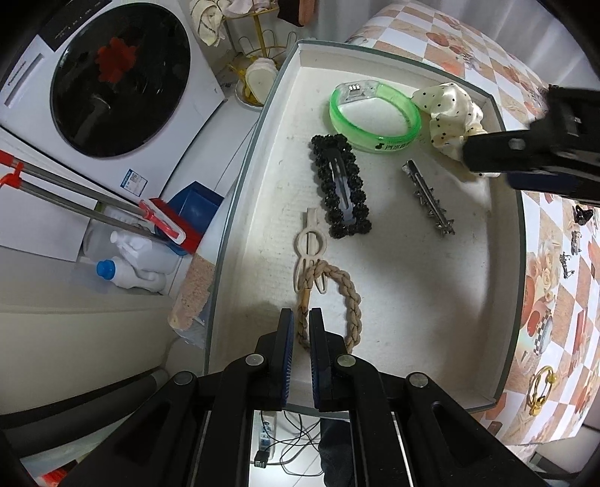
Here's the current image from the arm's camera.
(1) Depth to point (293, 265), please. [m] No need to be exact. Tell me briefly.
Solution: It's about 0.15 m away.
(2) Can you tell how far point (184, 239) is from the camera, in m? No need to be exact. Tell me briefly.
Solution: I'd say 0.58 m.
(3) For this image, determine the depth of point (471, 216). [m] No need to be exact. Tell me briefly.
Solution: That's 0.15 m.
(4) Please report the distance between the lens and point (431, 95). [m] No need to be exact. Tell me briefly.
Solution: Roughly 0.14 m from the viewpoint.
